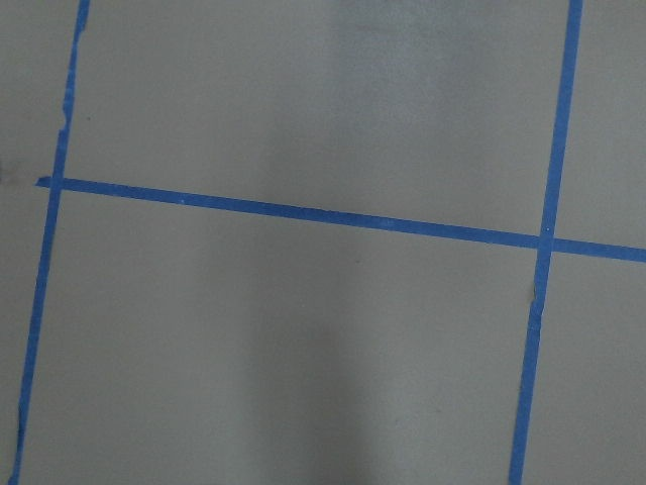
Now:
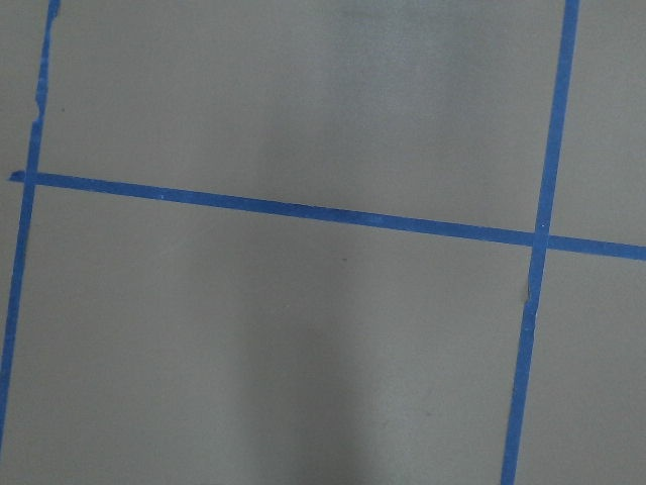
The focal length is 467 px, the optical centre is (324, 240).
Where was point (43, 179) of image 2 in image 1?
[69, 184]
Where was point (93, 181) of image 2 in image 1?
[116, 186]
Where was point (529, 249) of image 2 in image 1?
[535, 251]
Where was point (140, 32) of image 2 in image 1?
[163, 46]
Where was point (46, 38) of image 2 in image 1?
[73, 51]
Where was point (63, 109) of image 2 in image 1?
[88, 118]
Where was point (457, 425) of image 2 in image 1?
[466, 423]
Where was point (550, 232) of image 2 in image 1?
[555, 236]
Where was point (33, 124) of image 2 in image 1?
[60, 132]
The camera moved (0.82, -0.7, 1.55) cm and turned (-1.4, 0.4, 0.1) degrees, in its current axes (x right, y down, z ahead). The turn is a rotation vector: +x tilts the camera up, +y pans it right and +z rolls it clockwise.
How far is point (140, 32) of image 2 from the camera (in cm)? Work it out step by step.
Match in image 1: (163, 46)
Lens distortion: small
Without the rotation = (163, 46) rotated by (1.4, -0.4, -0.1) degrees = (157, 32)
Parallax in x = 157 - 140 = 17 px
Pixels from centre = 157 - 324 = -167 px
Depth = (focal length · move right - pixels from centre · move ahead) / parallax = (467 · 0.82 - (-167) · 1.55) / 17 = (382.94 - (-258.85)) / 17 = 641.79 / 17 = 37.8 cm
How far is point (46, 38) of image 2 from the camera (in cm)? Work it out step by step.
Match in image 1: (73, 51)
Lens distortion: small
Without the rotation = (73, 51) rotated by (1.4, -0.4, -0.1) degrees = (66, 37)
Parallax in x = 66 - 46 = 20 px
Pixels from centre = 66 - 324 = -258 px
Depth = (focal length · move right - pixels from centre · move ahead) / parallax = (467 · 0.82 - (-258) · 1.55) / 20 = (382.94 - (-399.9)) / 20 = 782.84 / 20 = 39.1 cm
